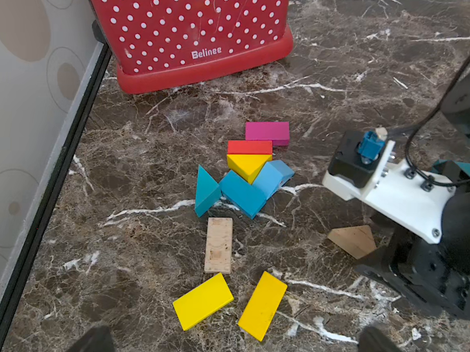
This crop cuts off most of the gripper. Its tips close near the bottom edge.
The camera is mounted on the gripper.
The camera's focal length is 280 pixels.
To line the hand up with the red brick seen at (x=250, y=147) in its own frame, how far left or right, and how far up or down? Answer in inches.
Move 1.0 inches right and 1.4 inches down.
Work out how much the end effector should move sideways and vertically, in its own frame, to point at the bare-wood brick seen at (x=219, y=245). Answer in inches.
Go 0.6 inches left and 4.5 inches down.
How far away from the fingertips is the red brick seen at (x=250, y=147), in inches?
Approximately 11.6 inches.
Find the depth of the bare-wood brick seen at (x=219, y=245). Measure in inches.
I'd estimate 12.6 inches.
